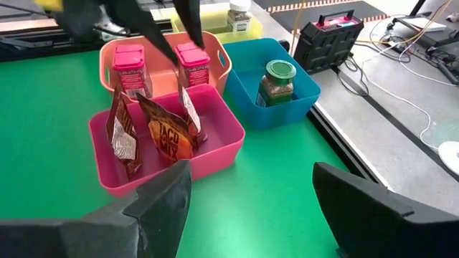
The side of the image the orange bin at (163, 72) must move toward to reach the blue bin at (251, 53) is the right.
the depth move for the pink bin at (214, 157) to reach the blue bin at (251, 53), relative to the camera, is farther
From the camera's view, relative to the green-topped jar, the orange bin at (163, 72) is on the left.
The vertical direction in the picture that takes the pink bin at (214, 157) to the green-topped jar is up.
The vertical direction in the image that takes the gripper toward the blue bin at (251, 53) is up.
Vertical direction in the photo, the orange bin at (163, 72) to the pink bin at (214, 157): down.
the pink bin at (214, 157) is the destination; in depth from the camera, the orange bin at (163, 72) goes closer
